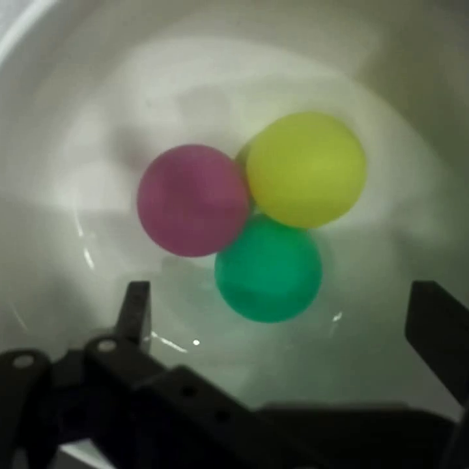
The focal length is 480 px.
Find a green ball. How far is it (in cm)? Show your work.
Location: (268, 269)
Edge pixels: (235, 239), (309, 305)
Size in the image = √((309 - 235)² + (305 - 239)²) = 99 px
Physical size ≈ 3.7 cm
Depth = focal length × physical size / size in the image = 480 × 3.7 / 99 = 17.9 cm
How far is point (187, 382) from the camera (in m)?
0.094
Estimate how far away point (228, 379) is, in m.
0.210
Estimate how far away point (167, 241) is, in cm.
16.2
